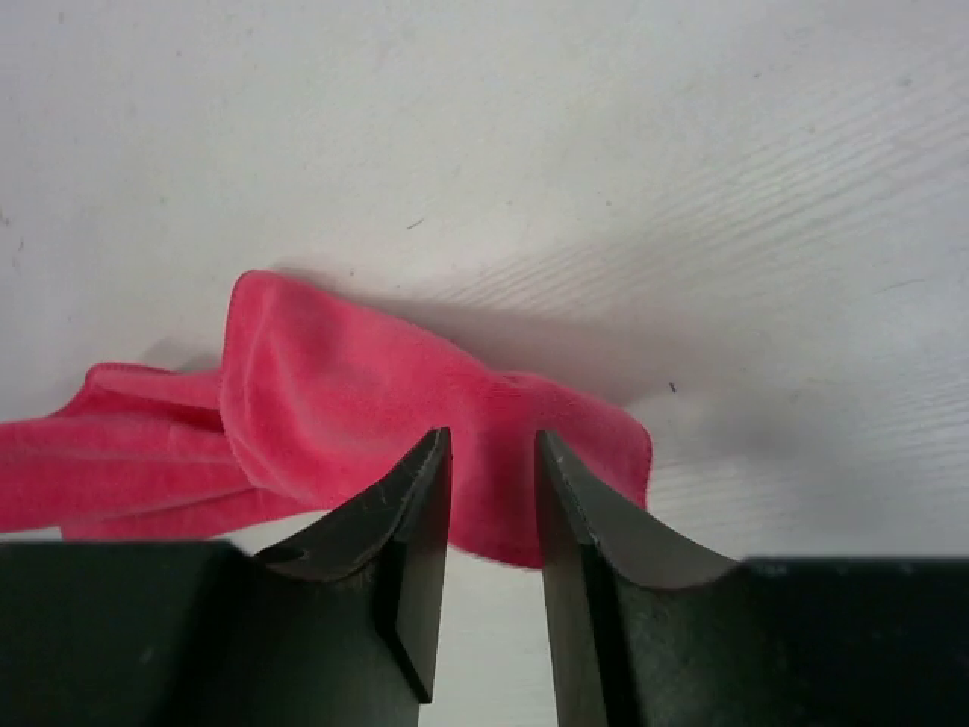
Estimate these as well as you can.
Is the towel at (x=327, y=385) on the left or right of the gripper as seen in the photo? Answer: left
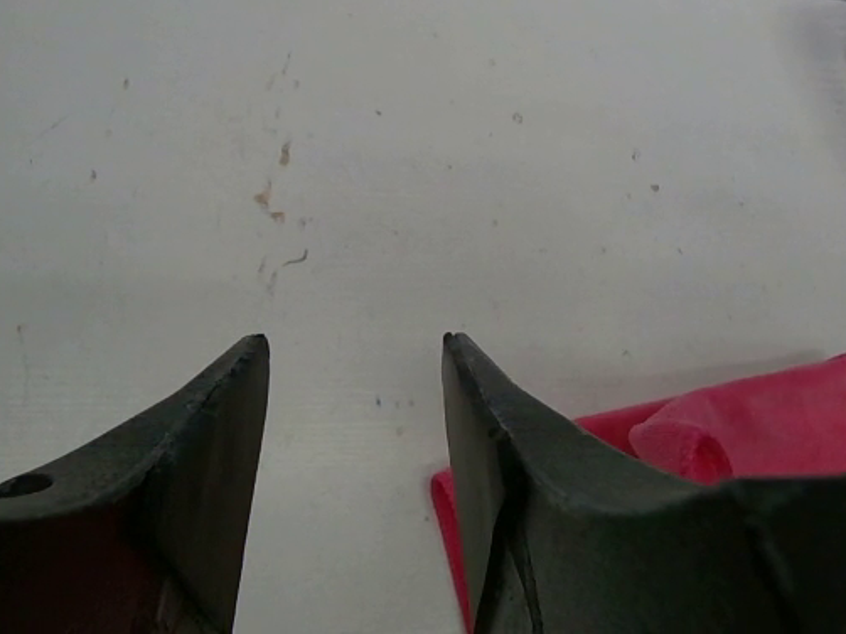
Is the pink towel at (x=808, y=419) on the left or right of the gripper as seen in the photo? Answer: right
